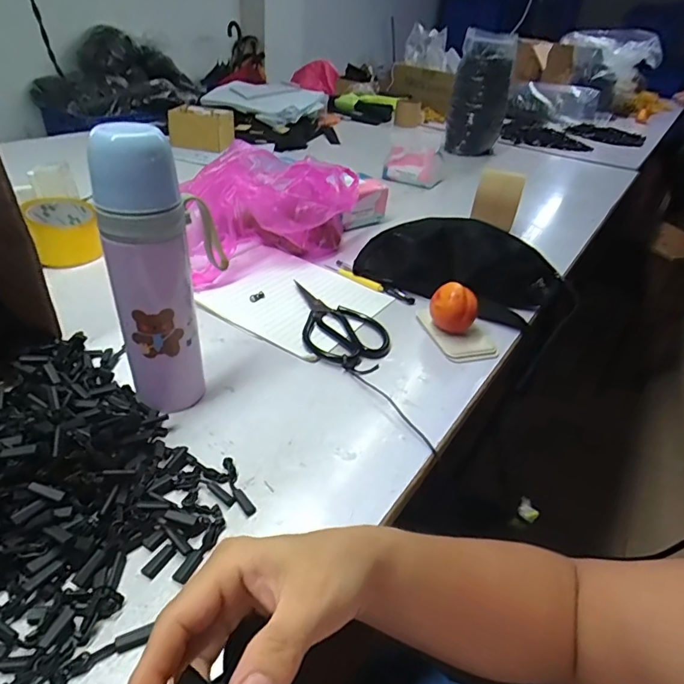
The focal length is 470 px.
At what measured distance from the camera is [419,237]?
0.655m

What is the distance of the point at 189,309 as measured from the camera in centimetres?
40.6

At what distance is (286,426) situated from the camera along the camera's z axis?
0.451 metres

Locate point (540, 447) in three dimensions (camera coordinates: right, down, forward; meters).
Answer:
(0.873, 0.464, 2.079)

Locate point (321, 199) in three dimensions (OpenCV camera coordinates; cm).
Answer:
(-3.0, -21.1, 70.4)

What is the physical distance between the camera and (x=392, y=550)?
0.855 ft

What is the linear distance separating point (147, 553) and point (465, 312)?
40.5 cm

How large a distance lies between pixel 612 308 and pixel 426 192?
0.992 metres

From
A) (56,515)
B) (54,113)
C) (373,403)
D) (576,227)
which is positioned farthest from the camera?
(54,113)

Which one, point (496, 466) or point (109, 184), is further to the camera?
point (496, 466)

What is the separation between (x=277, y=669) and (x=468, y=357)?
0.429 metres

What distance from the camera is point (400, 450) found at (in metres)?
0.437

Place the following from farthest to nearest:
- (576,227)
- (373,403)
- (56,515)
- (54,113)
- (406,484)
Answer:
(54,113) > (576,227) > (373,403) > (406,484) > (56,515)

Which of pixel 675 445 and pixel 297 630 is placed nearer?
pixel 297 630

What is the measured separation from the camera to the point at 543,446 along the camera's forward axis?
2.079 metres

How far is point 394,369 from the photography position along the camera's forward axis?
527 mm

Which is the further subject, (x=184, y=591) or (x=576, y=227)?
(x=576, y=227)

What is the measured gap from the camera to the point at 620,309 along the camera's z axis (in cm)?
168.4

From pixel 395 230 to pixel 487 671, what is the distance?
524 mm

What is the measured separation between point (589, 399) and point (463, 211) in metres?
1.235

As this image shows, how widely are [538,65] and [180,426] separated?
2723mm

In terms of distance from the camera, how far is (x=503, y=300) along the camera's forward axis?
645 millimetres

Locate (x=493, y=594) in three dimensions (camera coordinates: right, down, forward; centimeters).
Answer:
(9.3, 15.4, 28.9)
